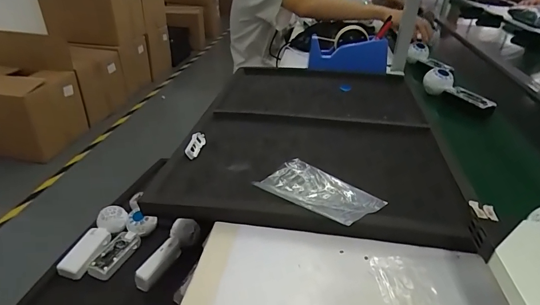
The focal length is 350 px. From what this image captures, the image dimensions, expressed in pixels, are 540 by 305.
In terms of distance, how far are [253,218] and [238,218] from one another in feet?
0.062

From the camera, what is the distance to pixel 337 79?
82.9 centimetres

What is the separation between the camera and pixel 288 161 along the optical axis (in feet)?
1.717

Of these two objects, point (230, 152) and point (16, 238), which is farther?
point (16, 238)

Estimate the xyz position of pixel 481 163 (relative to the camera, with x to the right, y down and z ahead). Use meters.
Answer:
(0.477, 0.025, 0.778)

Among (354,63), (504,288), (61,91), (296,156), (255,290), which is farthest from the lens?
(61,91)

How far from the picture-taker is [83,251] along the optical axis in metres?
0.686

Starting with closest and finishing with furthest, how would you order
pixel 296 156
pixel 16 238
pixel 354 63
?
pixel 296 156
pixel 354 63
pixel 16 238

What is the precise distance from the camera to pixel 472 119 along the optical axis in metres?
0.759

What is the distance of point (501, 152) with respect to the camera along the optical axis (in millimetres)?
762

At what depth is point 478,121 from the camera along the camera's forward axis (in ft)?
2.487

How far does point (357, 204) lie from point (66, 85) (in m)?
1.907

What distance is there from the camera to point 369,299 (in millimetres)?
338

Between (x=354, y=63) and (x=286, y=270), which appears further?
(x=354, y=63)

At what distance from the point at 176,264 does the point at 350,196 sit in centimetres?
42.9

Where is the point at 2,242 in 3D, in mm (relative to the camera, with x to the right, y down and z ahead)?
(-1083, 363, 1401)

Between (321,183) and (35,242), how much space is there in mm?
1486

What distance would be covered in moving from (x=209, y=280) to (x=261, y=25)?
1.212 m

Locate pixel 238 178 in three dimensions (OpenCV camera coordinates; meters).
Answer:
(-0.045, 0.036, 0.494)

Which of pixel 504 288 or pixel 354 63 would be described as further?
pixel 354 63

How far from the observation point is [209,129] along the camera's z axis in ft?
2.049

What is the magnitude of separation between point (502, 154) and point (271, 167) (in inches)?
22.32

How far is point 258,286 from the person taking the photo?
35.0 centimetres
